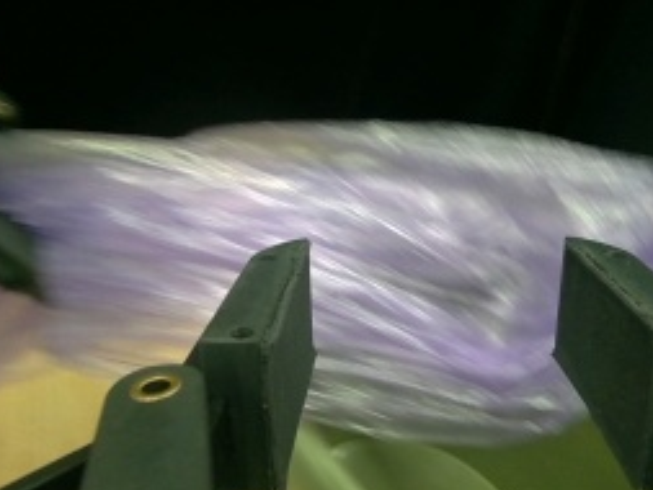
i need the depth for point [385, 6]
Approximately 132.5 centimetres.
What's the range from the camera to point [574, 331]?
Approximately 9.0 centimetres.
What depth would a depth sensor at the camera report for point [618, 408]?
Approximately 7.5 centimetres.
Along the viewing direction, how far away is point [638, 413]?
Approximately 6.9 centimetres.
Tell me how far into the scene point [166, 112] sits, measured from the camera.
Approximately 128.6 centimetres.
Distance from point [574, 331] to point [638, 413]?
Approximately 2.2 centimetres.
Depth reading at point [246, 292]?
Approximately 8.3 centimetres.
